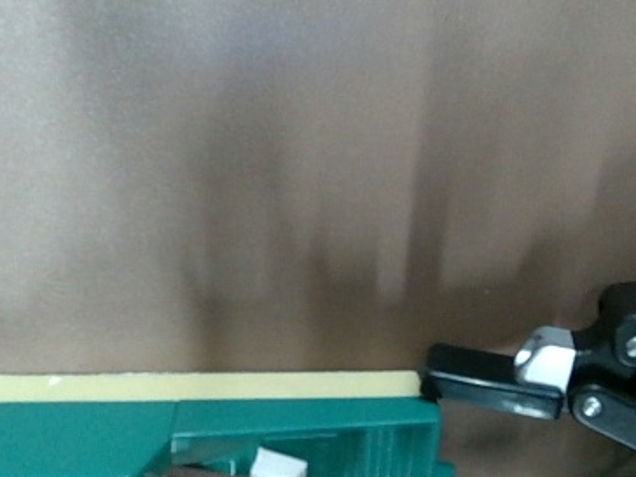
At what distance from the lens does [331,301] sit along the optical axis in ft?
0.61

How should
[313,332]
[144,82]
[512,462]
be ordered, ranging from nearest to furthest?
[144,82], [313,332], [512,462]

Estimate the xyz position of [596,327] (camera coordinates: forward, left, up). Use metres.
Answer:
(0.172, -0.074, -0.023)

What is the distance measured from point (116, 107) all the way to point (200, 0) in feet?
0.10

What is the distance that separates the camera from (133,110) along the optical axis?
167 millimetres

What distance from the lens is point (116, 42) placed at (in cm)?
16.3

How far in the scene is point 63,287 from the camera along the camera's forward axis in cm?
17.7

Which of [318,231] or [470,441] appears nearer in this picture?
[318,231]

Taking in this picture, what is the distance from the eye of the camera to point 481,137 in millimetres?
177

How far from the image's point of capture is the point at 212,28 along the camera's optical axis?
0.538ft

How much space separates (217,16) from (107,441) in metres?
0.10

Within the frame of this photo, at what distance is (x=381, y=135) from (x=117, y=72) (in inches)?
2.52

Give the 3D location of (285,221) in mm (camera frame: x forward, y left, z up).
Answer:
(178, 8, 4)

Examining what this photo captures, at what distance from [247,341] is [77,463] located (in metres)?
0.06

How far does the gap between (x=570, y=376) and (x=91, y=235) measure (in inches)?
4.98

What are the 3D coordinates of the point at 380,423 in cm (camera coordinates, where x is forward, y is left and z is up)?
(16.5, -1.6, -4.6)

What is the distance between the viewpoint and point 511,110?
17.6 cm

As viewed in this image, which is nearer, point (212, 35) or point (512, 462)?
point (212, 35)

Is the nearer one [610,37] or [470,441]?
[610,37]

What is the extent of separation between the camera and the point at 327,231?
0.18 metres

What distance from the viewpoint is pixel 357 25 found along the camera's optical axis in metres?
0.17

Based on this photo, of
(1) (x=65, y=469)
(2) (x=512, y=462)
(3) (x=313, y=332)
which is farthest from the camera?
(2) (x=512, y=462)

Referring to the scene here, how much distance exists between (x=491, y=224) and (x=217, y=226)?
7.3 cm
